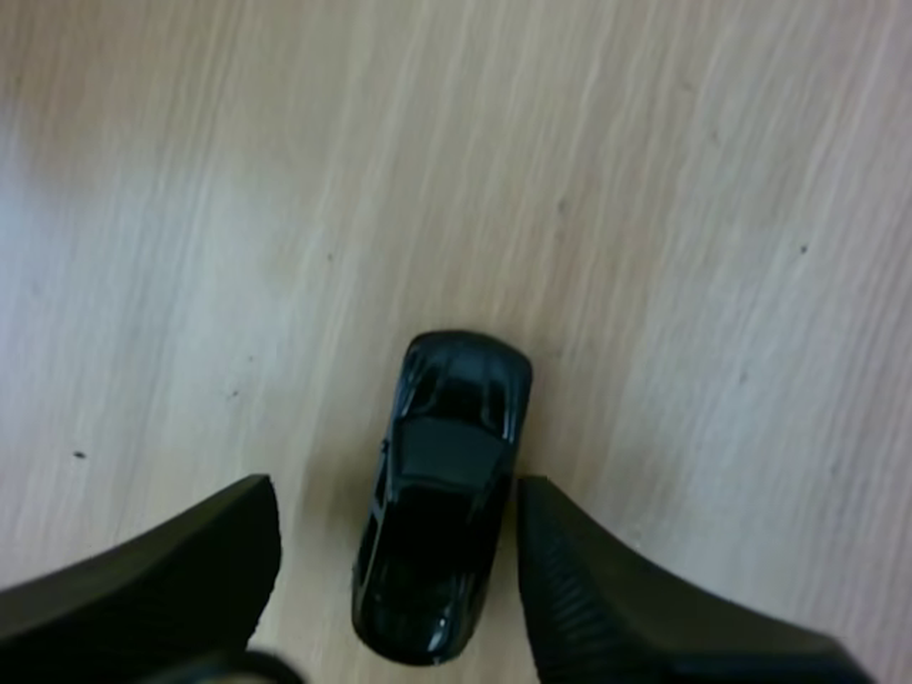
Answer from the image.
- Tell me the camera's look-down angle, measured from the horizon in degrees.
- 84°.
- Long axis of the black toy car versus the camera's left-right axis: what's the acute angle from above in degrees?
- 77°.
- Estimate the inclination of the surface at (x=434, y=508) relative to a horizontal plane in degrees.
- 3°.
